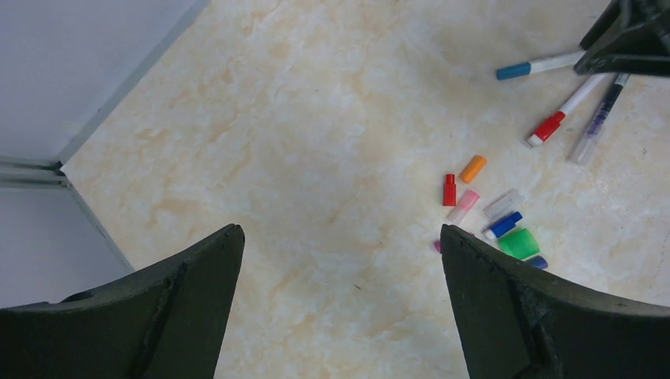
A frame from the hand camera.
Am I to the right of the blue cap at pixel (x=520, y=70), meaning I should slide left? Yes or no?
No.
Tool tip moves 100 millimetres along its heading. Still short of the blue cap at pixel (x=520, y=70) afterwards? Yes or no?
Yes.
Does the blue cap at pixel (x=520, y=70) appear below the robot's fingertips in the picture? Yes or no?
No.
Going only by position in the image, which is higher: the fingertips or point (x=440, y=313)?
The fingertips.
